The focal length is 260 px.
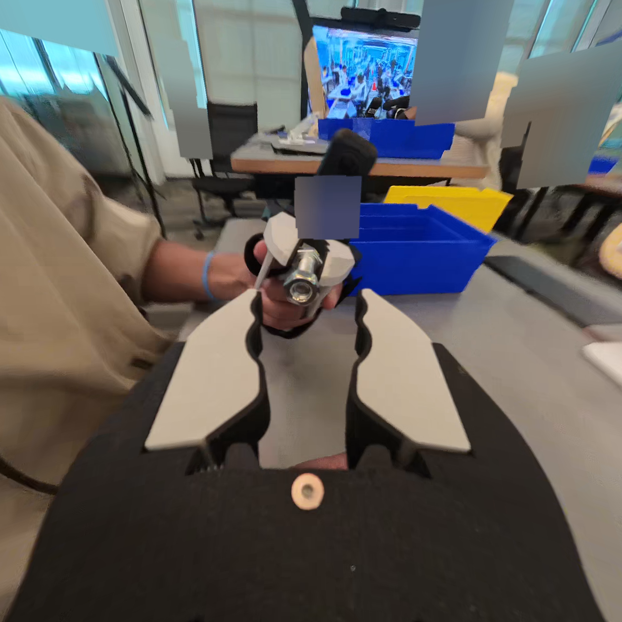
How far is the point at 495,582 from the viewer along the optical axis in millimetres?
39

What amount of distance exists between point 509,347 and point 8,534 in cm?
51.9

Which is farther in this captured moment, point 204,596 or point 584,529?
point 584,529

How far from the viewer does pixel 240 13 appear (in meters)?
3.531

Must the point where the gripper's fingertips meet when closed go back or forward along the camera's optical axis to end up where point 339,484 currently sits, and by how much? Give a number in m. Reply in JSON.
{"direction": "back", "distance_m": 0.093}

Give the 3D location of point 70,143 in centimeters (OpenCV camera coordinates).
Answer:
(-310.6, -216.9, 337.0)

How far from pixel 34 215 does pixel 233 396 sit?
314 millimetres

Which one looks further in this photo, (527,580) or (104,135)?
(104,135)

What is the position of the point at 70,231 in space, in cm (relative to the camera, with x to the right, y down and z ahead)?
(-24.8, -8.2, 26.9)

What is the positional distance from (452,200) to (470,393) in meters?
0.710

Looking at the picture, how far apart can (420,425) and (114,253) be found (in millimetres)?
424

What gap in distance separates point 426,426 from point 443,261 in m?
0.408

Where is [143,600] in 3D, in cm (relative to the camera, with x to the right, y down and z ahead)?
(-2.4, 4.2, 3.8)

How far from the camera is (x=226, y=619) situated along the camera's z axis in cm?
3.6

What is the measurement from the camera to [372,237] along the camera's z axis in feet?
1.928

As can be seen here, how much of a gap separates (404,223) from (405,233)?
0.078 ft

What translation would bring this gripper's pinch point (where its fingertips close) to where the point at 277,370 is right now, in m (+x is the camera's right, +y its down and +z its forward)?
(-0.040, 0.080, 0.167)

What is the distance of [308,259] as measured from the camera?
0.153 m

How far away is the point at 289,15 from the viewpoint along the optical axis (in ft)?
11.763

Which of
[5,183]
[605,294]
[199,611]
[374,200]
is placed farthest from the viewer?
[374,200]

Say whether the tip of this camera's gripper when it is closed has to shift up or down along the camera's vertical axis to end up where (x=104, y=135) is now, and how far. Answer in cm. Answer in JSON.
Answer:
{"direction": "up", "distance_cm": 234.0}

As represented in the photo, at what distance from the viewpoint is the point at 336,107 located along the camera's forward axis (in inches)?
129.29

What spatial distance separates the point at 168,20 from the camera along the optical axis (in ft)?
11.428

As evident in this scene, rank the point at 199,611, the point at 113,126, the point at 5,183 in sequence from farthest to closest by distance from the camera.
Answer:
the point at 113,126 > the point at 5,183 > the point at 199,611

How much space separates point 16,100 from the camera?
117.14 inches

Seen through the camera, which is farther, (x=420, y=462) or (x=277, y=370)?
(x=277, y=370)

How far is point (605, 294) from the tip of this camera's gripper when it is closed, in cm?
64.2
